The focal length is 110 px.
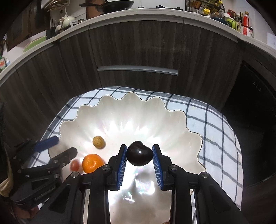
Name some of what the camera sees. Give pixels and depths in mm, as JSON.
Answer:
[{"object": "small red fruit", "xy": [74, 164], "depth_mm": 175}, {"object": "dark plum", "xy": [140, 153], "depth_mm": 105}, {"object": "shell-shaped dish", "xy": [131, 110], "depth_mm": 247}]

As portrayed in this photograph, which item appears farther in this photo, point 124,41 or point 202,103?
point 124,41

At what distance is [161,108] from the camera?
223 millimetres

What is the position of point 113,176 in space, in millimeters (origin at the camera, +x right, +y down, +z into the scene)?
(-19, 41, 67)

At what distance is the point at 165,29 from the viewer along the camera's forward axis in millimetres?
407

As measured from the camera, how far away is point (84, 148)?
214 millimetres

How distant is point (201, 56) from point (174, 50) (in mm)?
166

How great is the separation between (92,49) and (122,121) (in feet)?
2.16

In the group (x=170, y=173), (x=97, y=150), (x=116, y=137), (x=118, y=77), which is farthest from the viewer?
(x=118, y=77)

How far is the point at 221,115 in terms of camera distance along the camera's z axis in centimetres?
26.7

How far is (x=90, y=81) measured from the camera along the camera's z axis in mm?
814

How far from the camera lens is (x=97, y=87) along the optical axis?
33.62 inches

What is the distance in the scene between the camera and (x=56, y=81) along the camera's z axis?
2.245ft

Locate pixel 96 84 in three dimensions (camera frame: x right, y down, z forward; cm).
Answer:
(-37.0, -29.1, 83.0)

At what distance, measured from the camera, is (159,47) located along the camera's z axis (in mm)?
502

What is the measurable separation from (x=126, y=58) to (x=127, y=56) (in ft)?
0.04

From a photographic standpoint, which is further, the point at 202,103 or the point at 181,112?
the point at 202,103

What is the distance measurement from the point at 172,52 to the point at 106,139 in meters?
0.57
